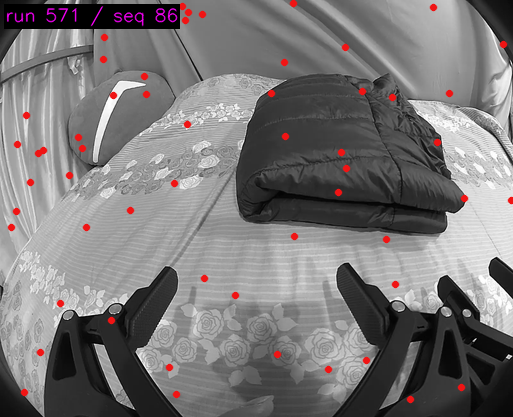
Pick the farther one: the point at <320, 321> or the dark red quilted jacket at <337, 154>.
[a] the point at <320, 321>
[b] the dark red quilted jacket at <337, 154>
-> [b]
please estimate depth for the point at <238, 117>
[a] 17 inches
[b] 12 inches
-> [a]
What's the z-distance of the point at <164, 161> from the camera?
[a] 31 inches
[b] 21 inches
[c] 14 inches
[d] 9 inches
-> [c]
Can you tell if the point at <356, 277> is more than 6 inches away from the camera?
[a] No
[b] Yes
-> [a]
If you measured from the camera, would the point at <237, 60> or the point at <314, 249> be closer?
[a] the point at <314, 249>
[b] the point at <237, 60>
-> [a]
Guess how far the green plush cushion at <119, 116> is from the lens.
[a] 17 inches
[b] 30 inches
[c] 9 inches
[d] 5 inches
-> [a]
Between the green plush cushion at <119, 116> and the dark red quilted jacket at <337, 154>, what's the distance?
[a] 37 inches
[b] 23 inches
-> [b]
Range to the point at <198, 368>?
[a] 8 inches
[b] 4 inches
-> [b]
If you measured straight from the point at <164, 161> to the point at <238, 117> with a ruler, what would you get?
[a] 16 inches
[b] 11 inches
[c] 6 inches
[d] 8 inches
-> [d]
